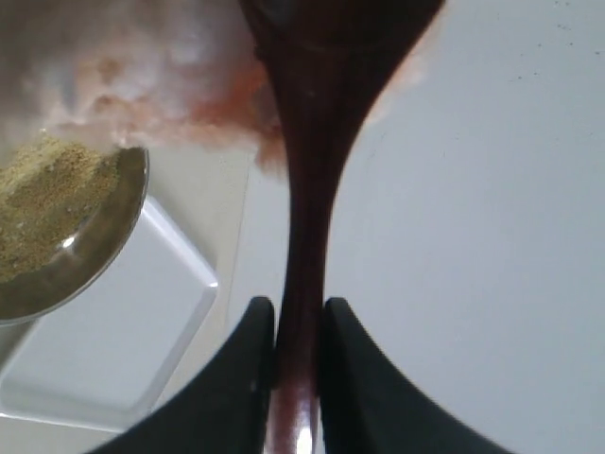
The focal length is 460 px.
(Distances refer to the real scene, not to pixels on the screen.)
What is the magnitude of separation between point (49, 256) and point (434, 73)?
0.372 m

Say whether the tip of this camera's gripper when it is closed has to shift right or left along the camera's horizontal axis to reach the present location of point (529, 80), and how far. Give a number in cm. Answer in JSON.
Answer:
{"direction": "right", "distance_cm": 20.9}

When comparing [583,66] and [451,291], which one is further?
[451,291]

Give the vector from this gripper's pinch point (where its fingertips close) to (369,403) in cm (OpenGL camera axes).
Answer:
(1.1, 0.2, 4.8)

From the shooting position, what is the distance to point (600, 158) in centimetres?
41.9

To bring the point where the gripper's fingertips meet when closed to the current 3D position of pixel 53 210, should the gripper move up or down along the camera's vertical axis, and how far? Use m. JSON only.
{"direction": "up", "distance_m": 0.030}

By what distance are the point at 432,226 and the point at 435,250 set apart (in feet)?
0.089

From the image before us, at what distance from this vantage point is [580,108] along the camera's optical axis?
415 millimetres

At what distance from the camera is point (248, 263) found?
2.100 ft

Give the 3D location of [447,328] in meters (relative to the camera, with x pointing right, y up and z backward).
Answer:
(0.167, -0.139, -0.533)

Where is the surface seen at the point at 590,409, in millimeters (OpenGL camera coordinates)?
(298, -208, -483)

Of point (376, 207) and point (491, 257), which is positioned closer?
point (491, 257)

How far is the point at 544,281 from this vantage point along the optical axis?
1.541 feet

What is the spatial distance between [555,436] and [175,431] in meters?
0.577

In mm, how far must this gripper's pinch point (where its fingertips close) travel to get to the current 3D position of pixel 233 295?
565

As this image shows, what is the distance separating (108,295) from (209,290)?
18.5 cm

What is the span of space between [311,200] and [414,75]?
0.397 metres

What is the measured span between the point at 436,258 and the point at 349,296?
12.3 cm

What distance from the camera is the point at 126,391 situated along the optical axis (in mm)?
493

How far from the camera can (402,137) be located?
495 mm

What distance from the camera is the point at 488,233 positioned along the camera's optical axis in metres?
0.482

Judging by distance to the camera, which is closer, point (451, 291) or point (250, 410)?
point (250, 410)

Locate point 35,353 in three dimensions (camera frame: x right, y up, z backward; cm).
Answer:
(-20.2, -11.2, -35.9)

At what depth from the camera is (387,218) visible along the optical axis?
529 millimetres

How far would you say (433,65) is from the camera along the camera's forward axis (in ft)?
1.511

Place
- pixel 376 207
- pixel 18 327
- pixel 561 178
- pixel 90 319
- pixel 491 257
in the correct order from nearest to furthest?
1. pixel 18 327
2. pixel 90 319
3. pixel 561 178
4. pixel 491 257
5. pixel 376 207

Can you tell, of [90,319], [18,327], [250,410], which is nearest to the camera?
[250,410]
